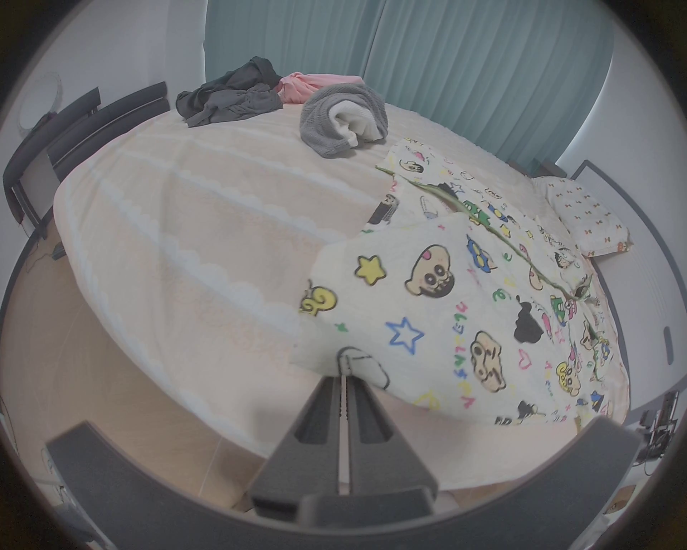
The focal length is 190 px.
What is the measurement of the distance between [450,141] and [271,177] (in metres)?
0.75

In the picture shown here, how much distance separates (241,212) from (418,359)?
0.583 feet

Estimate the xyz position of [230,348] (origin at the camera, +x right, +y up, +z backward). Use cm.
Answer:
(-6.3, -4.1, -9.0)

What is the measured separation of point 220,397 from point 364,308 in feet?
0.33

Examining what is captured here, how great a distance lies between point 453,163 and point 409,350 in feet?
1.38

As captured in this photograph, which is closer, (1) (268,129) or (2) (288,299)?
(2) (288,299)

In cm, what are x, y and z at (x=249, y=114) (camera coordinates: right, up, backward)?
(-20.7, 35.6, -30.4)

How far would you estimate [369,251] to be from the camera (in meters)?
0.13

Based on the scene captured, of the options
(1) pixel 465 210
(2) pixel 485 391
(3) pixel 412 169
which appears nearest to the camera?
(2) pixel 485 391

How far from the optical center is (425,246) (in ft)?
0.47

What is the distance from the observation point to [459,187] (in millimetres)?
248

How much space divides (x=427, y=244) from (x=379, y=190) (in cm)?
10.0

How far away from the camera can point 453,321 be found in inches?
4.89

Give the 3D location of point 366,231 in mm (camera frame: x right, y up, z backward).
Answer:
(21, 38, -159)

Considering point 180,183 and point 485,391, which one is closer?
point 485,391

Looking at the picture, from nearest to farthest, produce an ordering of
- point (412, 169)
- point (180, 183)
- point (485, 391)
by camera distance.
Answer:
1. point (485, 391)
2. point (180, 183)
3. point (412, 169)

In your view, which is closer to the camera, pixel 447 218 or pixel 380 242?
pixel 380 242

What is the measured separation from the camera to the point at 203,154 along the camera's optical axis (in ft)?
0.63

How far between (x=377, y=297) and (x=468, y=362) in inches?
3.29

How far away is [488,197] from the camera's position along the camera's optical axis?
293 mm

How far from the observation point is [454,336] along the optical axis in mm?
118

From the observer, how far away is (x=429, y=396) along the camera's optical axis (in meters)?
0.09

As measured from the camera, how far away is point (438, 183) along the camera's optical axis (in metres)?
0.24
